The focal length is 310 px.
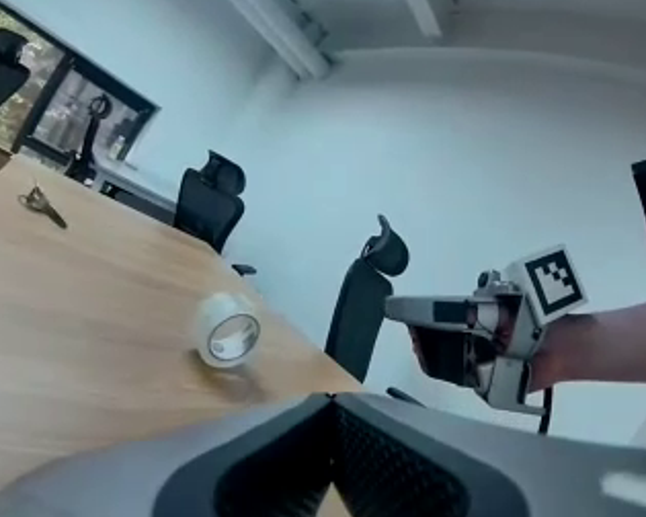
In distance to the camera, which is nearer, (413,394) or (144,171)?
(413,394)

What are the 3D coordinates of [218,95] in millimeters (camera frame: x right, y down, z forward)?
(-999, -1548, 2625)

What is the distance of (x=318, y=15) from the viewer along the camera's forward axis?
2438mm

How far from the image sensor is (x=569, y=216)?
1.157m

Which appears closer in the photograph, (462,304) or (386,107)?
(462,304)

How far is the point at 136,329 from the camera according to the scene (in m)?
0.383

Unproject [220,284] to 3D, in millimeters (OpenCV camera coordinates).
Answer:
(-285, 74, 838)

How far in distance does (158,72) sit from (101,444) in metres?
2.978

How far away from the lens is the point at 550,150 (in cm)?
127.0

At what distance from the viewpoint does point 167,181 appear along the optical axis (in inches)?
102.65

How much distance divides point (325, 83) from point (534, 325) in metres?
2.681

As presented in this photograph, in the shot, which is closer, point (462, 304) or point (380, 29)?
point (462, 304)

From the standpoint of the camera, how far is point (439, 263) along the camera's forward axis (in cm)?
144.8

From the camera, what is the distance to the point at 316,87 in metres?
2.456

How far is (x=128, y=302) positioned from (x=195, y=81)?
277.1 centimetres

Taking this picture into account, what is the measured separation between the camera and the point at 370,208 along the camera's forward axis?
1.769m

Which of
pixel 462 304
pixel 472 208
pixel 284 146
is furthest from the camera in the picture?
pixel 284 146

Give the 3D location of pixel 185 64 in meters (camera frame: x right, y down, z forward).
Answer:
(-1.238, -1.729, 2.329)

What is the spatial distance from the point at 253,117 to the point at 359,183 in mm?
1443

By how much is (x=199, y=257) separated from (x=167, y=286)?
411 mm

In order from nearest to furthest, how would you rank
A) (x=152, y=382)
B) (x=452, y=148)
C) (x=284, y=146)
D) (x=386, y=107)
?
(x=152, y=382), (x=452, y=148), (x=386, y=107), (x=284, y=146)

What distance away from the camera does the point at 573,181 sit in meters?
1.178

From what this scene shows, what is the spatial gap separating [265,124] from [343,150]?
3.483 ft
